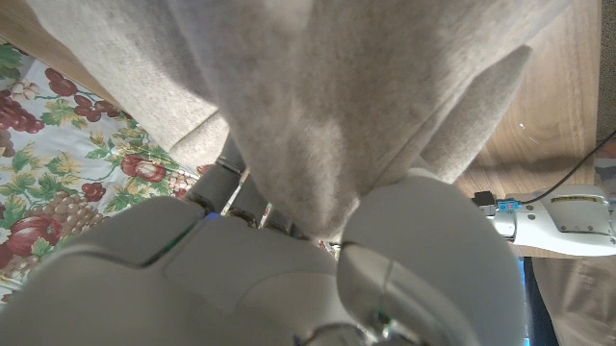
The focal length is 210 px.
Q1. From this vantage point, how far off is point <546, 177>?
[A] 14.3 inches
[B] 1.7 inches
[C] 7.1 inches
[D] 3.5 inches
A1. [A]

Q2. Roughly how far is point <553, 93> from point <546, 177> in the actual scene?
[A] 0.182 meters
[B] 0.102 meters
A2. [A]

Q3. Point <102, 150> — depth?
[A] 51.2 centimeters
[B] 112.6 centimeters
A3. [A]

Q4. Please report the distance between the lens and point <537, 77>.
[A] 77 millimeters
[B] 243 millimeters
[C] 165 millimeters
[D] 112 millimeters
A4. [B]

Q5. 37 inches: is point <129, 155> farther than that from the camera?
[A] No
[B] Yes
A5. [A]

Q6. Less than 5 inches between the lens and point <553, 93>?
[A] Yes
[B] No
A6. [B]

